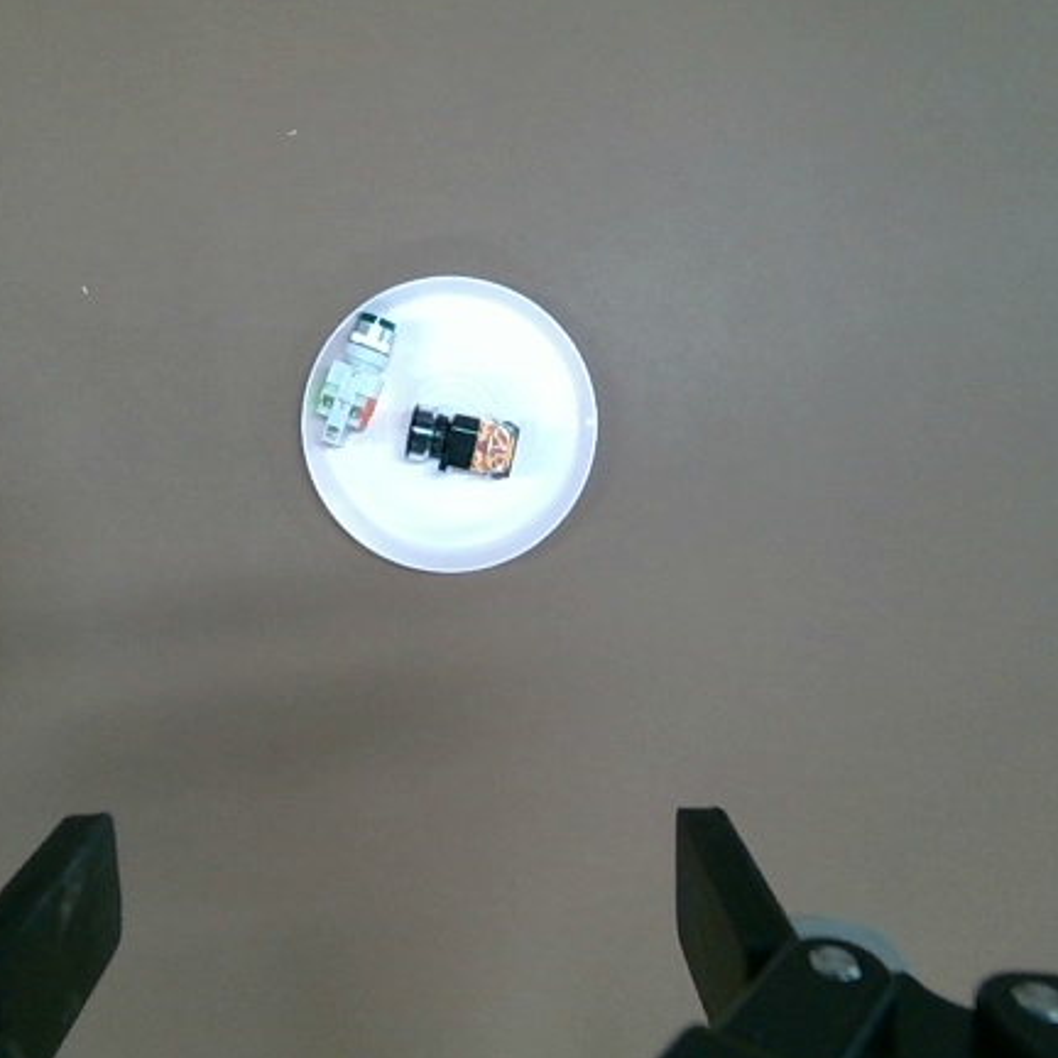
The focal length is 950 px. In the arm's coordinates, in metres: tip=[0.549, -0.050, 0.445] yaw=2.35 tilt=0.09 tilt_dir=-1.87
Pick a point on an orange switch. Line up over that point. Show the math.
Orange switch: at (466, 444)
Going straight down, the gripper lands at: (463, 548)
Gap right in the image ~ 0.002 m
Gap up in the image ~ 0.066 m
Image right, in the arm's axes = (cos(yaw), sin(yaw)) = (cos(2.35), sin(2.35)) = (-0.703, 0.711)
Image up, in the arm's axes = (-sin(yaw), cos(yaw)) = (-0.711, -0.703)
Move = gap right * image right + gap up * image up = 0.002 * (-0.703, 0.711) + 0.066 * (-0.711, -0.703) = (-0.048, -0.045) m
New position = tip + move = (0.549, -0.050) + (-0.048, -0.045) = (0.501, -0.095) m
Distance to move = sqrt((-0.048)**2 + (-0.045)**2) = 0.066 m
Already lined up (within 0.02 m)? 0.066 >= 0.02, so no
